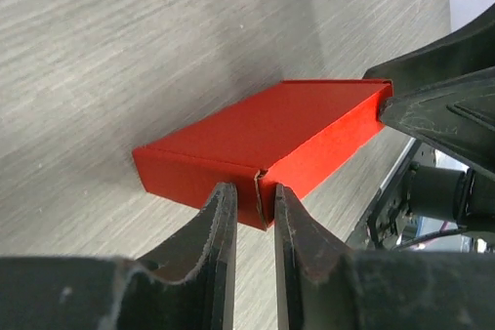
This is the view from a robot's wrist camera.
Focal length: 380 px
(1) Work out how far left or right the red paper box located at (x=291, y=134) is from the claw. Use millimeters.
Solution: Right: 16mm.
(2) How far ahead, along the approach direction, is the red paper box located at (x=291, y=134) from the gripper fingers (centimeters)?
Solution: Around 3.1cm.
